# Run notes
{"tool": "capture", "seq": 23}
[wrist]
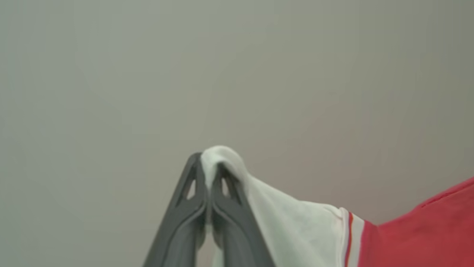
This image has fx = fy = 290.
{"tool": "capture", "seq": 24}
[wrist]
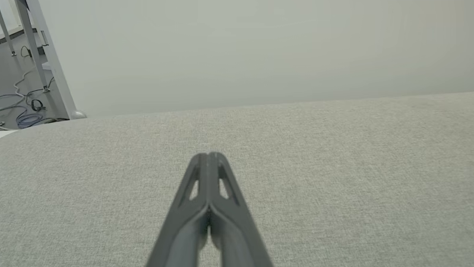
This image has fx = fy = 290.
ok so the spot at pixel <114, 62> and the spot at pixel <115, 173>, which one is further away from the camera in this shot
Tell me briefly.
Probably the spot at pixel <114, 62>.
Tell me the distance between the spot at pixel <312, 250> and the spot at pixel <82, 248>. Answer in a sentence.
It's about 20.4 centimetres.
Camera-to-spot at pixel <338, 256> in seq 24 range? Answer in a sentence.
The camera is 24.5 centimetres from the spot at pixel <338, 256> in seq 24.
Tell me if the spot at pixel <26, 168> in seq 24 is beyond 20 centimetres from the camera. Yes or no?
Yes
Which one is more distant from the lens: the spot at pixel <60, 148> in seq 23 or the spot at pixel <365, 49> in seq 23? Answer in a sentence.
It's the spot at pixel <365, 49> in seq 23.
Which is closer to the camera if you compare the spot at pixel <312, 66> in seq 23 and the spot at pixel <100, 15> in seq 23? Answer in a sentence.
The spot at pixel <100, 15> in seq 23 sits closer.
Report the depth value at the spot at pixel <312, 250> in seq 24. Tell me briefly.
About 24.9 centimetres.
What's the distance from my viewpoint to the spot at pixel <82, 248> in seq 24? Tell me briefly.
Estimated at 24.6 centimetres.
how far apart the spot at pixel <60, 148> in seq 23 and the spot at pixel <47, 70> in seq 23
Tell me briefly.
About 10.4 centimetres, straight-line.
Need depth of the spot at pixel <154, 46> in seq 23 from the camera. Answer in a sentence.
That's 37.8 centimetres.
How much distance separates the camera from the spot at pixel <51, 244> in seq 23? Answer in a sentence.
That's 38.7 centimetres.
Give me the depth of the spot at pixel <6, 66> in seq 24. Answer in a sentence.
Its depth is about 198.7 centimetres.
